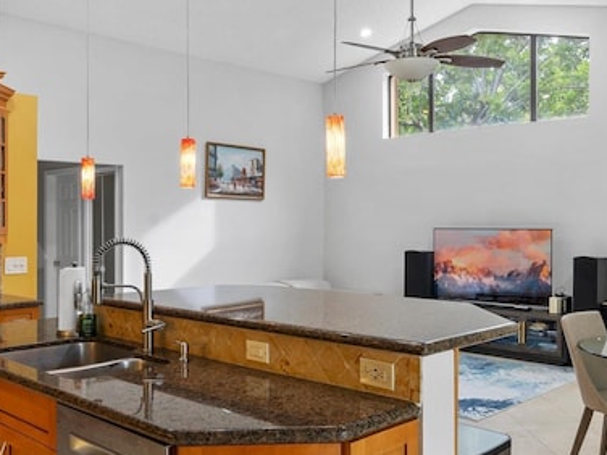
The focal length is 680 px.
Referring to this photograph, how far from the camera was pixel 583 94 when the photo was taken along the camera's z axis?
719 cm

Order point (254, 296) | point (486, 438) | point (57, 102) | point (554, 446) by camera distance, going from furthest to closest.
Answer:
point (57, 102) > point (554, 446) > point (254, 296) > point (486, 438)

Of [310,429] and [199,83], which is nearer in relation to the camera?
[310,429]

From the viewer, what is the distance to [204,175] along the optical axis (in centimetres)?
780

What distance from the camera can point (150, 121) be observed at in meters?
7.25

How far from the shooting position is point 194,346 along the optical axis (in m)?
2.53

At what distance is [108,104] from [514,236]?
4.53 meters

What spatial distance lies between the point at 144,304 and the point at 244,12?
494 centimetres

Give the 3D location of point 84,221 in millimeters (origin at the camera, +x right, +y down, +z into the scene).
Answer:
(-2197, -56, 6753)

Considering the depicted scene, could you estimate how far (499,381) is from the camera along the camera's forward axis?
620 centimetres

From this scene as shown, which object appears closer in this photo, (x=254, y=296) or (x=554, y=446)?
(x=254, y=296)

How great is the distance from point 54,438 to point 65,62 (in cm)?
526

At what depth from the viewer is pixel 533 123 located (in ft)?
24.5

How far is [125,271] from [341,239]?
3.24 metres

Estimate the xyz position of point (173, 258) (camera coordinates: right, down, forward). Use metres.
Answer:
(-1.44, 0.35, 7.46)

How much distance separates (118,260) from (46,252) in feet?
2.44

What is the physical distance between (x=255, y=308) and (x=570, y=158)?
5.62m

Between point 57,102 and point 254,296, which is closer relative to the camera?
point 254,296

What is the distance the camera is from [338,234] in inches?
363

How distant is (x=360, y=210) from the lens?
8.94 metres

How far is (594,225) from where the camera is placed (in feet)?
23.2

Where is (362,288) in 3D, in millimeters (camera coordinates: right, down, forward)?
(773, 798, 8927)

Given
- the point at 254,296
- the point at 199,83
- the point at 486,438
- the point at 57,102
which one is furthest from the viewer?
the point at 199,83
